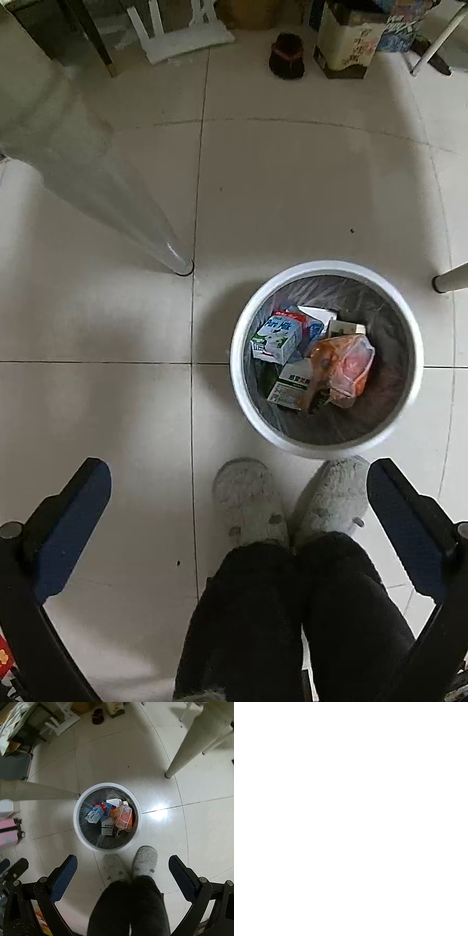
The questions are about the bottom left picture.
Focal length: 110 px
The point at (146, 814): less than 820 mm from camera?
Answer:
Yep.
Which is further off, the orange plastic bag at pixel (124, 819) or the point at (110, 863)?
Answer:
The point at (110, 863).
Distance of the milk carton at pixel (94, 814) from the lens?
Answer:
461 mm.
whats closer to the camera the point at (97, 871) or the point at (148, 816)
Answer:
The point at (148, 816).
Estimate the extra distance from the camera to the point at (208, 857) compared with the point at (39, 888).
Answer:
449 mm.
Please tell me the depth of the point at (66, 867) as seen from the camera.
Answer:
88 mm.
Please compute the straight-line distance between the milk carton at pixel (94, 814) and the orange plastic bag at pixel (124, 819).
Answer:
125 mm.
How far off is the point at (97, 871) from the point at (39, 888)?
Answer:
701 mm.
